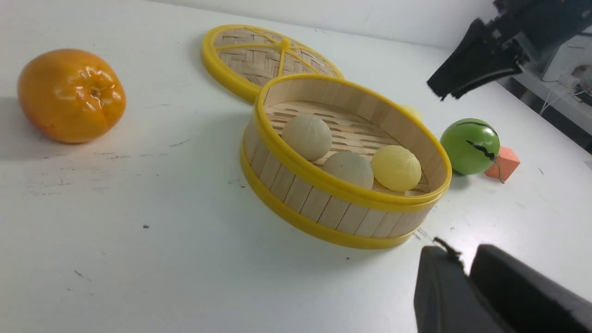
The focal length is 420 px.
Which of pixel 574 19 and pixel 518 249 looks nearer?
pixel 574 19

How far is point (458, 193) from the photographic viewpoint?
0.547m

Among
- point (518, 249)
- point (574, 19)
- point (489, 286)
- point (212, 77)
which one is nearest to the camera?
point (489, 286)

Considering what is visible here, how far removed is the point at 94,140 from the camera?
38.8 centimetres

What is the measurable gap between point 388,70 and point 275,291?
0.602 meters

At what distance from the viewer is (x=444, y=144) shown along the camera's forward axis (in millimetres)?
564

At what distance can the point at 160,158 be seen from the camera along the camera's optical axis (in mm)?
401

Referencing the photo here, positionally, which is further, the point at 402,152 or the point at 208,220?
the point at 402,152

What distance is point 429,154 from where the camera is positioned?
489 mm

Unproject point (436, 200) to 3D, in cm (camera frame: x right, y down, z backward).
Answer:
(13.4, 2.8, -40.6)

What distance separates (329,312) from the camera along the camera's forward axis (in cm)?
33.3

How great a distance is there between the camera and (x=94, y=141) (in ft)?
1.271

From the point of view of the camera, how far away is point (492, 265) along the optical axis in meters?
0.103

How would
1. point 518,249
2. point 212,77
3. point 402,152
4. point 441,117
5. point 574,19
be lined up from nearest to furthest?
point 574,19
point 402,152
point 518,249
point 212,77
point 441,117

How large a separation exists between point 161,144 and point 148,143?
12mm

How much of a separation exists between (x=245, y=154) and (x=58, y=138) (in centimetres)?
16.6

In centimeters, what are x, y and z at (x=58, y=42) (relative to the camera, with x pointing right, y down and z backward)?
(-28.1, -15.2, -49.1)

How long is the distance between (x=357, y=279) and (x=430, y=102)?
488mm

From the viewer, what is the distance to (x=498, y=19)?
36.4 cm

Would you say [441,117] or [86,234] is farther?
[441,117]

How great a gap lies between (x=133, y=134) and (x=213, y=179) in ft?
0.301

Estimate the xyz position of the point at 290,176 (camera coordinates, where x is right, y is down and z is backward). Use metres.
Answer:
(-0.007, 0.005, -0.371)

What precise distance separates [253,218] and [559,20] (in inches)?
12.10
